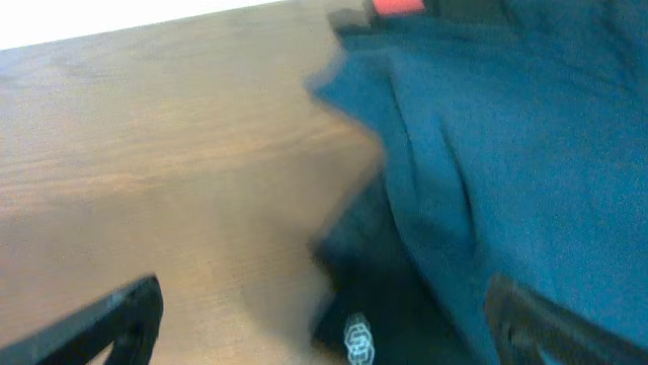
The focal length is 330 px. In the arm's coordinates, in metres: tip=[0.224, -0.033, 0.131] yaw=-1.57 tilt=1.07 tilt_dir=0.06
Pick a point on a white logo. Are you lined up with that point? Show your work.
White logo: at (356, 340)
Spot straight below the gripper: below the picture
Gap right in the picture ~ 0.010 m
Gap up in the picture ~ 0.016 m
Picture right, in the arm's axes = (cos(yaw), sin(yaw)) = (cos(-1.57), sin(-1.57)) = (0.001, -1.000)
Picture up, in the arm's axes = (-sin(yaw), cos(yaw)) = (1.000, 0.001)
Move = gap right * picture right + gap up * picture up = 0.010 * (0.001, -1.000) + 0.016 * (1.000, 0.001) = (0.016, -0.010) m
New position = tip + move = (0.224, -0.033) + (0.016, -0.010) = (0.240, -0.043) m
Distance to move = sqrt(0.016**2 + (-0.010)**2) = 0.019 m
Lined up (within 0.02 m)? 0.019 < 0.02, so yes
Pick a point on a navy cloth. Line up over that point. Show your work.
Navy cloth: at (507, 173)
Spot straight below the gripper: below the picture
Gap right in the picture ~ 0.129 m
Gap up in the picture ~ 0.124 m
Picture right, in the arm's axes = (cos(yaw), sin(yaw)) = (cos(-1.57), sin(-1.57)) = (0.001, -1.000)
Picture up, in the arm's axes = (-sin(yaw), cos(yaw)) = (1.000, 0.001)
Move = gap right * picture right + gap up * picture up = 0.129 * (0.001, -1.000) + 0.124 * (1.000, 0.001) = (0.124, -0.129) m
New position = tip + move = (0.224, -0.033) + (0.124, -0.129) = (0.348, -0.162) m
Distance to move = sqrt(0.124**2 + (-0.129)**2) = 0.179 m
Already lined up (within 0.02 m)? 0.179 >= 0.02, so no
